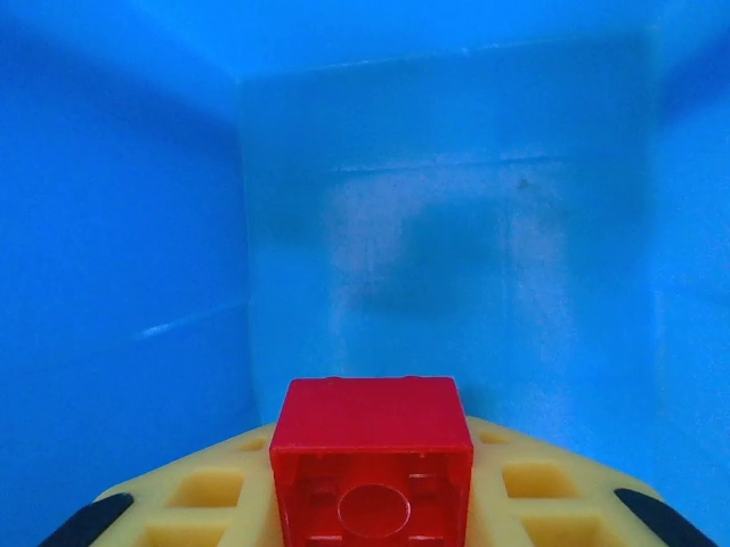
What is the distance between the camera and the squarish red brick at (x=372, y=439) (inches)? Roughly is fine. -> 3 inches
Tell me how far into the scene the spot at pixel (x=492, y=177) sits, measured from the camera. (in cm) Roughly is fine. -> 13 centimetres
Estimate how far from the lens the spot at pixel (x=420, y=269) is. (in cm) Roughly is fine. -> 14 centimetres
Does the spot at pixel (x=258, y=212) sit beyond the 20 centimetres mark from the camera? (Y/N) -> N
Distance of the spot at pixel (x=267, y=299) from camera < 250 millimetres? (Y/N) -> Y
